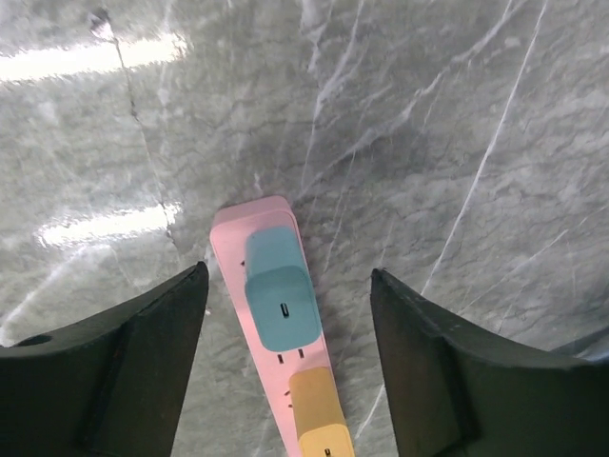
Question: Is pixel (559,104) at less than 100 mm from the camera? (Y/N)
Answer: N

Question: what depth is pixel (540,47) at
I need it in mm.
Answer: 199 mm

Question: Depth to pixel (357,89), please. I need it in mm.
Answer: 193 mm

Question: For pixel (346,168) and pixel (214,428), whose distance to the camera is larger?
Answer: pixel (214,428)

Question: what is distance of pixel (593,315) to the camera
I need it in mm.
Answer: 291 mm

